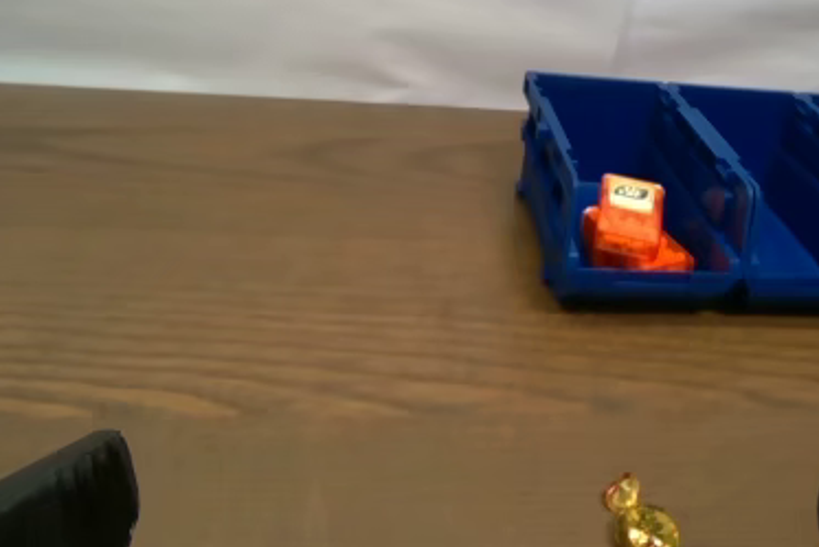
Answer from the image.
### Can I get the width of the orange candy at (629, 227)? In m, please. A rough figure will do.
About 0.04 meters.

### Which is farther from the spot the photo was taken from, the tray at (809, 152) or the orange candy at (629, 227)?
That's the tray.

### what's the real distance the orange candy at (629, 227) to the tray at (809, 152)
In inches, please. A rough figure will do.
Somewhere around 7 inches.

